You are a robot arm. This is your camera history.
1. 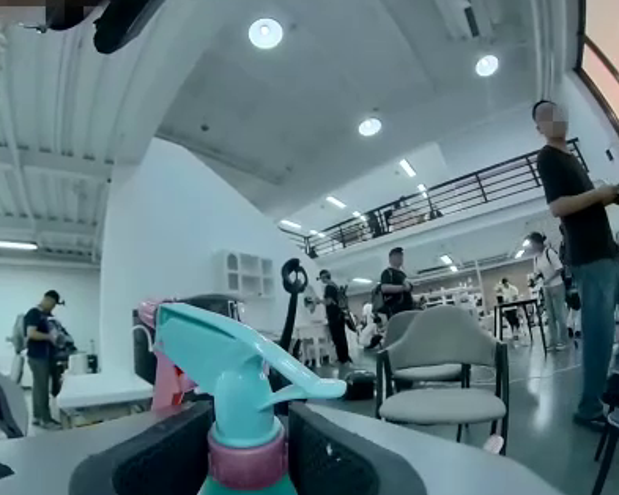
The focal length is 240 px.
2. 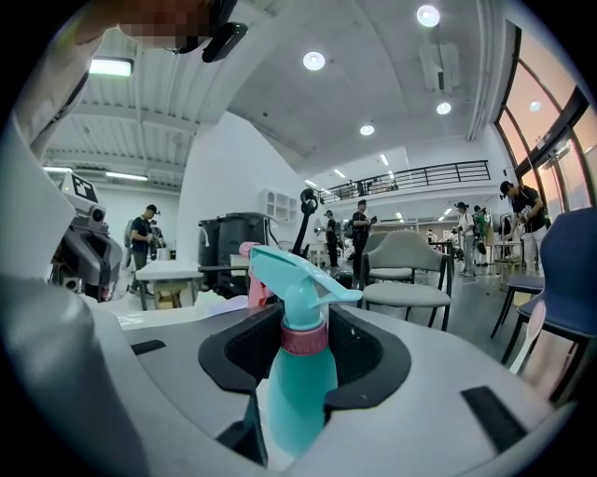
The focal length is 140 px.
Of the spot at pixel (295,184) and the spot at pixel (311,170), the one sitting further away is the spot at pixel (311,170).
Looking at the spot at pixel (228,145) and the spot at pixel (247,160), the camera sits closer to the spot at pixel (228,145).
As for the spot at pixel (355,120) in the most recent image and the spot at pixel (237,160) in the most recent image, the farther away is the spot at pixel (355,120) in the most recent image.
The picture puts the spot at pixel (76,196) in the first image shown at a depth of 2.16 m.
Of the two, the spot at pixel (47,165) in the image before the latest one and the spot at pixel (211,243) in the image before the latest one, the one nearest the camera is the spot at pixel (47,165) in the image before the latest one.
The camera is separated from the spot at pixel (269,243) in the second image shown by 1.69 m.
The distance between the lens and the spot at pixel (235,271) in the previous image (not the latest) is 3.16 m.
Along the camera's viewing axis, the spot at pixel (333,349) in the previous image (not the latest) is 4.30 m out.
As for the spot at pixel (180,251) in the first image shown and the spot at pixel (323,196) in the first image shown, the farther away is the spot at pixel (323,196) in the first image shown.
